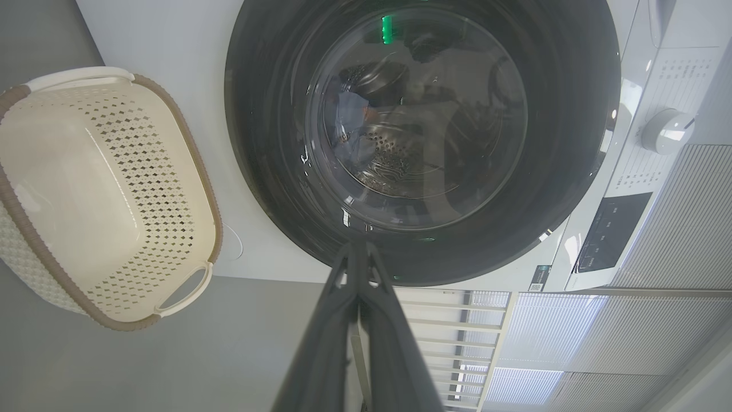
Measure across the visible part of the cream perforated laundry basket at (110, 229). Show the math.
True size ≈ 28.4 cm
Endpoints: (110, 67), (110, 327)
Size in the image = 327 − 67 = 260 px
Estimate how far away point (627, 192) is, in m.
0.371
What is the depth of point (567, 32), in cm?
26.0
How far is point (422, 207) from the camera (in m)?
0.445
